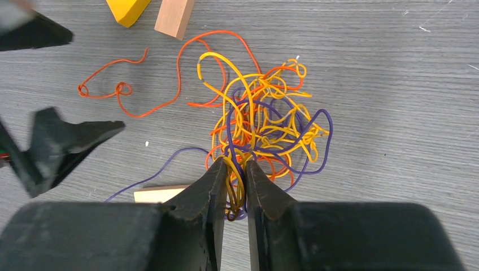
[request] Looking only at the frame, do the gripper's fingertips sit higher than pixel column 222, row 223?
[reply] yes
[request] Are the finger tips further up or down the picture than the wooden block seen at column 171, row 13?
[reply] down
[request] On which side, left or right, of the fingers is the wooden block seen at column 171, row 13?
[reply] left
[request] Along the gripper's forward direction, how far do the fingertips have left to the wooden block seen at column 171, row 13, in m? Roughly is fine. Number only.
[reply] 0.15
